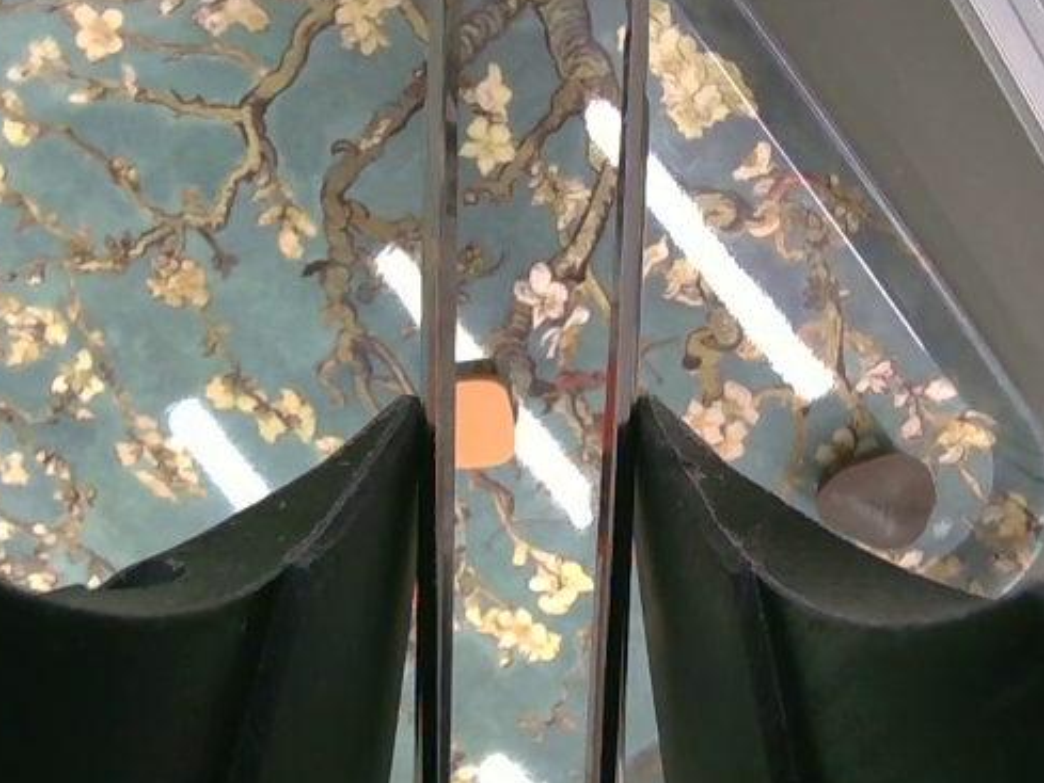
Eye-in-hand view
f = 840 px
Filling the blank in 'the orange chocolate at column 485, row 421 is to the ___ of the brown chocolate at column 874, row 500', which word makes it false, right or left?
right
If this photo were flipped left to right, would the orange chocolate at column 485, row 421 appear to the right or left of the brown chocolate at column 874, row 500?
right
